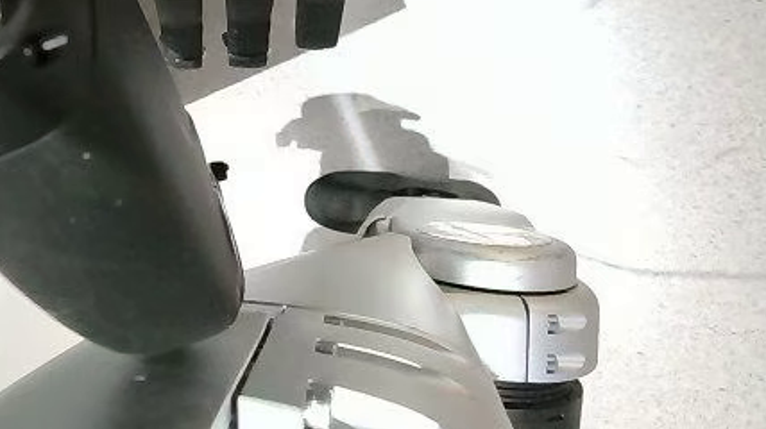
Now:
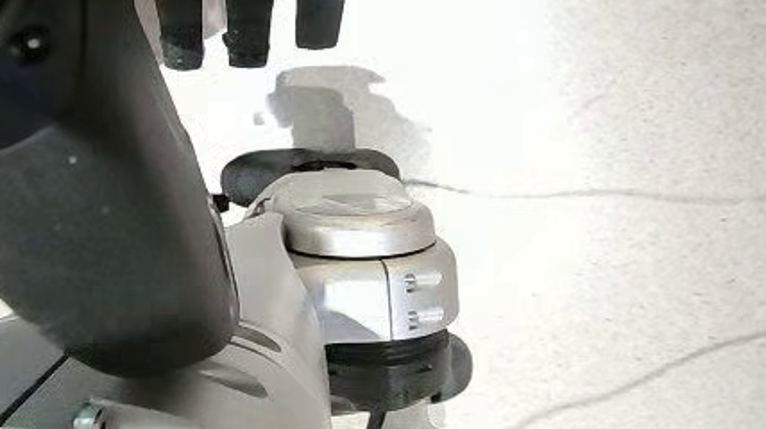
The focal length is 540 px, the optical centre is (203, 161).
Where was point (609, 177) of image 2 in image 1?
[737, 237]
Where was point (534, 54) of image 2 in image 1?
[663, 97]
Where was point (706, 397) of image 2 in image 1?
out of view
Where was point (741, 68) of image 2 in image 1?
out of view
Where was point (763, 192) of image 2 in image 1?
out of view
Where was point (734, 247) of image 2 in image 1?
out of view
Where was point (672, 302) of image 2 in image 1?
out of view
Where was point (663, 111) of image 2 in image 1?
out of view
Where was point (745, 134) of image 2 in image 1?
out of view
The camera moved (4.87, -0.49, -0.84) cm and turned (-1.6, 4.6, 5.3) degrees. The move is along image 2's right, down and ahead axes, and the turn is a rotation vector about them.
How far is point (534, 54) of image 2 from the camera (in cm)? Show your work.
Match in image 1: (663, 97)
Lens distortion: small
Without the rotation = (663, 97) rotated by (1.6, -4.6, -5.3) degrees = (587, 48)
Disparity in x = 587 - 534 = 53 px
Pixels from centre = 587 - 203 = 384 px
Depth = (focal length * move right - pixels from centre * move ahead) / disparity = (540 * 4.87 - 384 * (-0.84)) / 53 = (2629.8 - (-322.56)) / 53 = 2952.36 / 53 = 55.7 cm
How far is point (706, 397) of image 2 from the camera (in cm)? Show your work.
Match in image 1: out of view, so can't triangulate
Estimated depth ~ 55.5 cm
